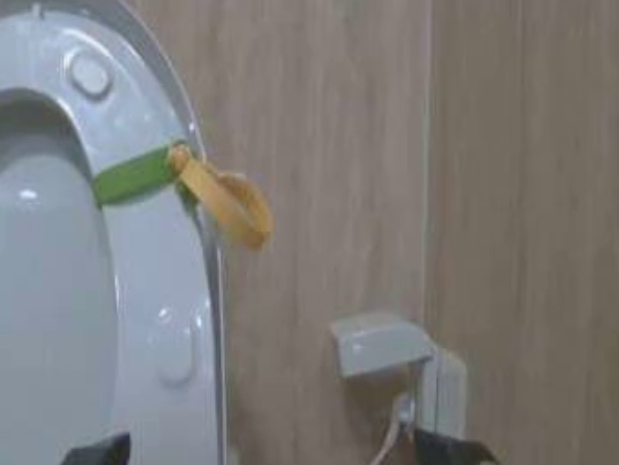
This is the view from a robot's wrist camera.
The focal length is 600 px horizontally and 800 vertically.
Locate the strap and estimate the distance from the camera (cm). (x=192, y=185), 48.7 centimeters
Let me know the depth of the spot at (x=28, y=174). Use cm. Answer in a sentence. The z-distance from the camera to the spot at (x=28, y=174) is 53.3 centimeters.
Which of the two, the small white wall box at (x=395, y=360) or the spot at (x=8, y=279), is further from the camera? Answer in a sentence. Between the spot at (x=8, y=279) and the small white wall box at (x=395, y=360), the one that lies farther from the camera is the small white wall box at (x=395, y=360).
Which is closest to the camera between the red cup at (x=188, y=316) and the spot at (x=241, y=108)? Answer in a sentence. I can't answer that: there isn't a red cup in the photo.
